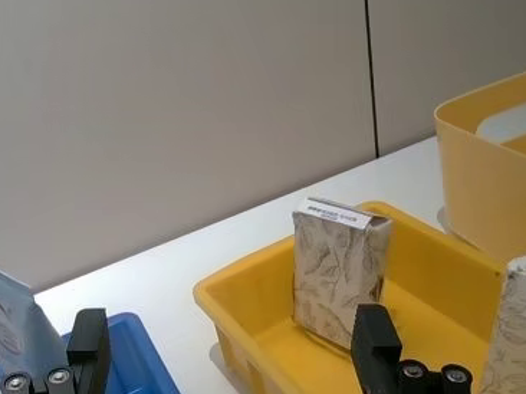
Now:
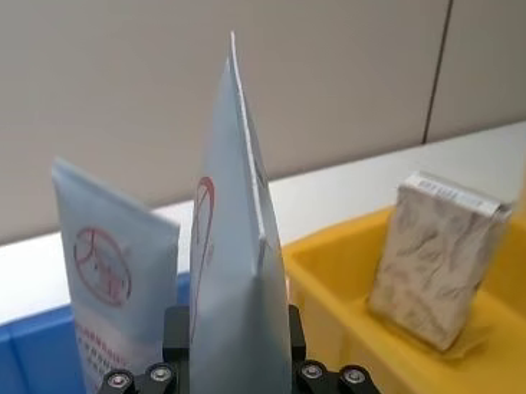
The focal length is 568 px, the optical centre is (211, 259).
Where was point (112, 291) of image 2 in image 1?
[12, 342]
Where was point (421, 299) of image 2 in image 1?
[331, 310]
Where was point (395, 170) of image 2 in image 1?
[347, 187]
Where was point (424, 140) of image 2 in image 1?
[377, 153]
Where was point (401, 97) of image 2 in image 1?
[341, 119]
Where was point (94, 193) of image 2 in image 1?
out of view
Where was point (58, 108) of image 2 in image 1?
[16, 187]
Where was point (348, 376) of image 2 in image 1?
on the gripper
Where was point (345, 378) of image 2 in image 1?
on the gripper
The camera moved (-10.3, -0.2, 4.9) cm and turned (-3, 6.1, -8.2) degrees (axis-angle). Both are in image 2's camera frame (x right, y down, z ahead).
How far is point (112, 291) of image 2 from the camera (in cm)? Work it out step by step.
Same point in image 1: (12, 342)
Lens distortion: small
With the camera's turn undone = (12, 342) rotated by (3, -6.1, 8.2) degrees = (-66, 280)
Shift in x = -66 − 112 = -178 px
Pixels from centre = -66 − 211 = -277 px
Depth = (focal length × move right − pixels from centre × move ahead) ÷ shift = (568 × (-10.3) − (-277) × 4.9) ÷ (-178) = (-5850.4 − (-1357.3)) ÷ (-178) = -4493.1 ÷ (-178) = 25.2 cm
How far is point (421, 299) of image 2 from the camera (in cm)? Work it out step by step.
Same point in image 1: (331, 310)
Lens distortion: small
With the camera's turn undone = (331, 310) rotated by (3, -6.1, 8.2) degrees = (263, 292)
Shift in x = 263 − 421 = -158 px
Pixels from centre = 263 − 211 = 52 px
Depth = (focal length × move right − pixels from centre × move ahead) ÷ shift = (568 × (-10.3) − 52 × 4.9) ÷ (-158) = (-5850.4 − 254.8) ÷ (-158) = -6105.2 ÷ (-158) = 38.6 cm
